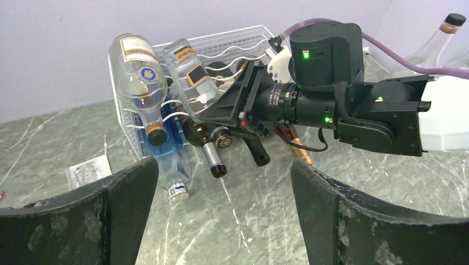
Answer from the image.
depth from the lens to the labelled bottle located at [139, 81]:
0.396 metres
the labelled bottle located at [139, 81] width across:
0.087 metres
